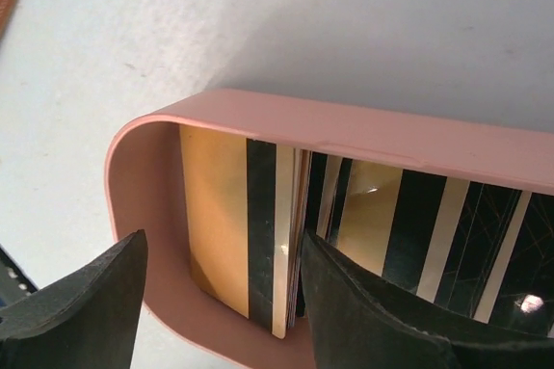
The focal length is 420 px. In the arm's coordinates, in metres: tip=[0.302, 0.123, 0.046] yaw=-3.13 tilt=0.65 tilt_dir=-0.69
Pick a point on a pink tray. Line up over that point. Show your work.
Pink tray: at (540, 162)
Where the gripper would land: (233, 229)
Gap right in the image: about 0.083 m
Gap up in the image: about 0.047 m
Image right, in the arm's axes = (cos(yaw), sin(yaw)) = (cos(-3.13), sin(-3.13)) = (-1.000, -0.012)
Image up, in the arm's axes = (-sin(yaw), cos(yaw)) = (0.012, -1.000)
Move = gap right * image right + gap up * image up = 0.083 * (-1.000, -0.012) + 0.047 * (0.012, -1.000) = (-0.082, -0.048) m
New position = tip + move = (0.302, 0.123) + (-0.082, -0.048) = (0.220, 0.075) m
Distance to move = sqrt((-0.082)^2 + (-0.048)^2) = 0.095 m
Already lined up (within 0.02 m)? 0.095 >= 0.02, so no
